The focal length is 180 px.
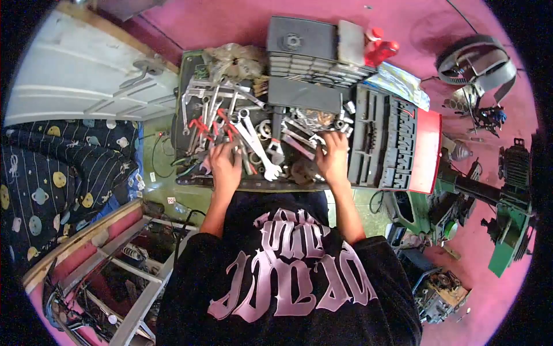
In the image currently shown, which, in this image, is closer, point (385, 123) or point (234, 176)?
point (234, 176)

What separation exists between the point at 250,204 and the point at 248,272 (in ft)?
0.984

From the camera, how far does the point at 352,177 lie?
0.597m

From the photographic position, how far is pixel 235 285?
214mm

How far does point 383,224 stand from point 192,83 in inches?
71.26

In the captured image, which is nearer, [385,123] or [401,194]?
[385,123]

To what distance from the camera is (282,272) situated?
25.9 cm

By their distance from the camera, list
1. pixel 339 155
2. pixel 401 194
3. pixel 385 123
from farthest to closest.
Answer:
1. pixel 401 194
2. pixel 385 123
3. pixel 339 155

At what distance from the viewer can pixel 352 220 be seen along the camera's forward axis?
39.5 centimetres

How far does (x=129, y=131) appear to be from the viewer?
1.127 m

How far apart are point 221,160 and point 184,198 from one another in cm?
121.4

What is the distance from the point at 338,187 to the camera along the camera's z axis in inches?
15.97

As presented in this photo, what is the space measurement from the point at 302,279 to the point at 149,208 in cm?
159.8

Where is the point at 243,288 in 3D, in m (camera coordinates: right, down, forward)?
(-0.038, 0.159, 0.207)

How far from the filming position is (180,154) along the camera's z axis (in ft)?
1.897

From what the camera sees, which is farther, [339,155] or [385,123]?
[385,123]

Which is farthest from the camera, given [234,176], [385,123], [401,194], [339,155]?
[401,194]

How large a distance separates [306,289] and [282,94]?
49.4 centimetres

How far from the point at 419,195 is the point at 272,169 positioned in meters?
1.065

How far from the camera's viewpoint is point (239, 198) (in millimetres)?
544

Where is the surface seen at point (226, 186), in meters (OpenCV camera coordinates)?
(-0.110, 0.032, 0.429)

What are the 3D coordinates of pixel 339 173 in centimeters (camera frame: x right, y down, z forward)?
(16.3, -0.1, 40.3)

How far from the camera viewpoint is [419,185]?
0.589 m
